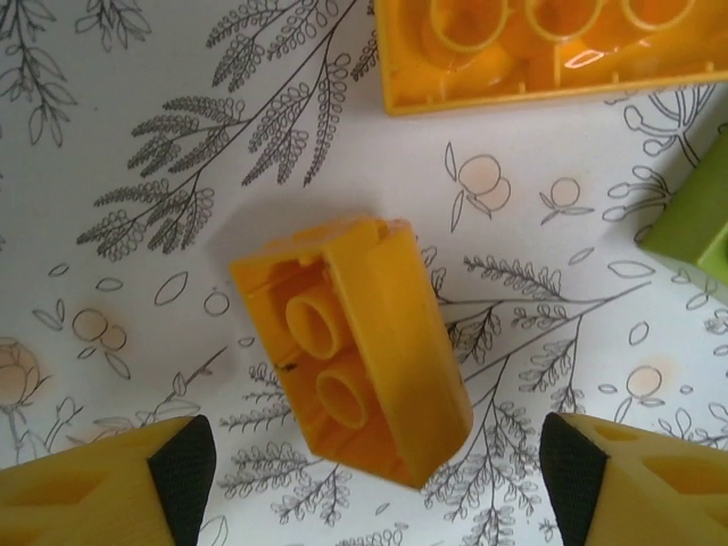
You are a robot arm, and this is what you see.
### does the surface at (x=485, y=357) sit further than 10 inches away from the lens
No.

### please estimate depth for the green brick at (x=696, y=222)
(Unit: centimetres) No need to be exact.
It's roughly 9 centimetres from the lens.

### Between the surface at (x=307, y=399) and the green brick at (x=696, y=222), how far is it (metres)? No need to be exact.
My estimate is 0.09 metres.

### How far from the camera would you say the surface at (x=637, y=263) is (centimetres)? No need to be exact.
11 centimetres, roughly.

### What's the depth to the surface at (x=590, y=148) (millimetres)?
Close to 99 millimetres.

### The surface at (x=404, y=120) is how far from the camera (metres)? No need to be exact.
Close to 0.10 metres.

